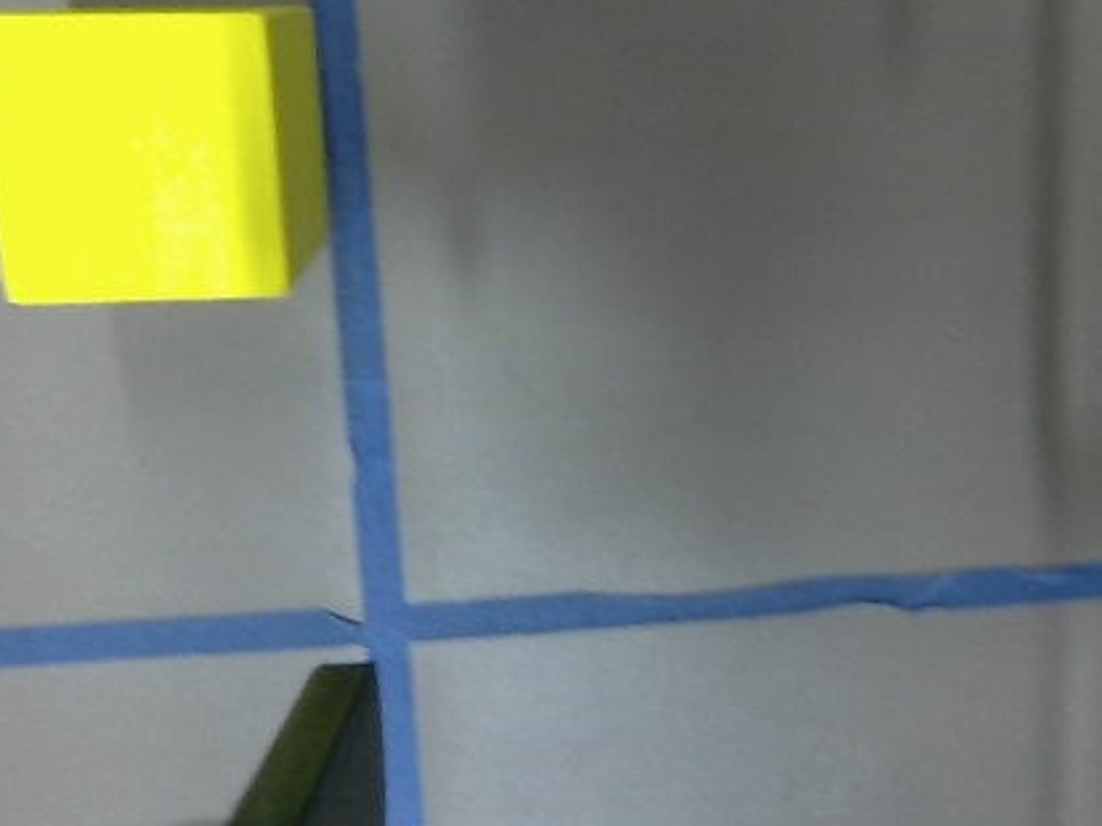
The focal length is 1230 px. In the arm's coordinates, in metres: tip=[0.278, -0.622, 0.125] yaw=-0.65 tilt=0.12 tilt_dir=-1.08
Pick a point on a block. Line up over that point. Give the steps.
Block: pixel (152, 134)
Going straight down, the gripper lands at: (649, 402)
Error right in the picture ≈ -0.091 m
Error up in the picture ≈ 0.069 m
Picture right, in the arm's axes = (cos(yaw), sin(yaw)) = (cos(-0.65), sin(-0.65)) = (0.796, -0.605)
Picture up, in the arm's axes = (-sin(yaw), cos(yaw)) = (0.605, 0.796)
Move = error right × picture right + error up × picture up = -0.091 × (0.796, -0.605) + 0.069 × (0.605, 0.796) = (-0.031, 0.110) m
Goal = tip + move = (0.278, -0.622) + (-0.031, 0.110) = (0.247, -0.512) m
Length of the move = √((-0.031)² + 0.110²) = 0.114 m
Lined up before moving (within 0.02 m)? 0.114 ≥ 0.02, so no
